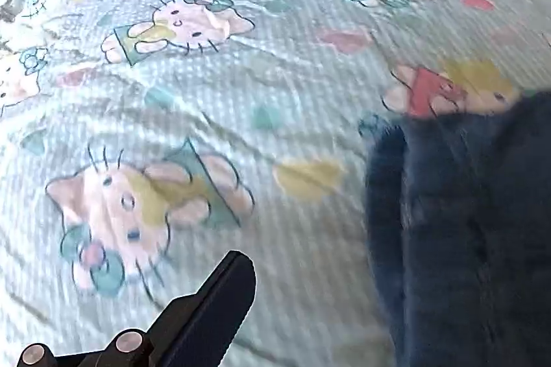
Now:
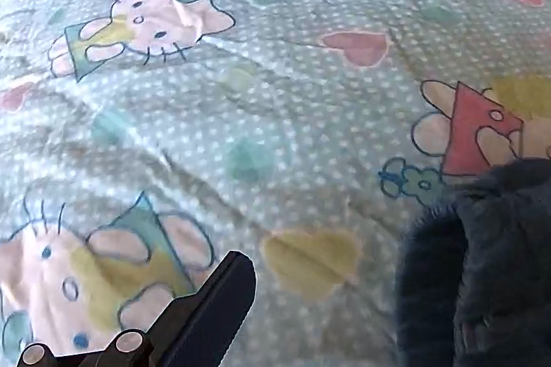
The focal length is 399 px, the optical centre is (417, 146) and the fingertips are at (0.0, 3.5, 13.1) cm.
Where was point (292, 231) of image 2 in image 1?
[296, 161]
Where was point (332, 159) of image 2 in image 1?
[326, 116]
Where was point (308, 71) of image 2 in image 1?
[309, 59]
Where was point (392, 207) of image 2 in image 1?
[367, 145]
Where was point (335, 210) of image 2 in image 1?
[327, 147]
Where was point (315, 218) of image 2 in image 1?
[312, 153]
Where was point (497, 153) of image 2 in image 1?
[443, 109]
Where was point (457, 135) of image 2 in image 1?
[416, 99]
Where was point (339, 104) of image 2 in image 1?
[331, 80]
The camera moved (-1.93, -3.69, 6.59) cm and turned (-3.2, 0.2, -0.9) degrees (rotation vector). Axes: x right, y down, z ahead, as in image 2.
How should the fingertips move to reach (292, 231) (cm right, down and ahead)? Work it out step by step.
In image 1: (296, 161)
Lens distortion: small
With the camera's turn undone = (296, 161) rotated by (3.2, -0.2, 0.9) degrees = (294, 137)
Disparity in y = 137 − 231 = -94 px
Pixels from centre = 137 − 146 = -9 px
Depth = (focal length × move down − pixels from centre × move ahead) / disparity = (399 × (-3.69) − (-9) × 6.59) / (-94) = (-1472.31 − (-59.31)) / (-94) = -1413 / (-94) = 15.0 cm
Right of the camera ≈ -5.0 cm
Down from the camera ≈ 3.4 cm
From the fingertips = (right, down, depth) − fingertips = (-5.0, 3.4, 15.0) − (0.0, 3.5, 13.1) = (-5.0, -0.1, 1.9) cm
Between the fingers? no
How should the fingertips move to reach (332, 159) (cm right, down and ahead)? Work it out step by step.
In image 1: (326, 116)
Lens distortion: small
With the camera's turn undone = (326, 116) rotated by (3.2, -0.2, 0.9) degrees = (325, 92)
Disparity in y = 92 − 159 = -67 px
Pixels from centre = 92 − 146 = -54 px
Depth = (focal length × move down − pixels from centre × move ahead) / disparity = (399 × (-3.69) − (-54) × 6.59) / (-67) = (-1472.31 − (-355.86)) / (-67) = -1116.45 / (-67) = 16.7 cm
Right of the camera = (x − centre x) × depth / focal length = (332 − 417) × 16.7 / 399 = -3.6 cm
Down from the camera = (y − centre y) × depth / focal length = (159 − 146) × 16.7 / 399 = 0.5 cm
From the fingertips = (right, down, depth) − fingertips = (-3.6, 0.5, 16.7) − (0.0, 3.5, 13.1) = (-3.6, -3.0, 3.6) cm
Between the fingers? no
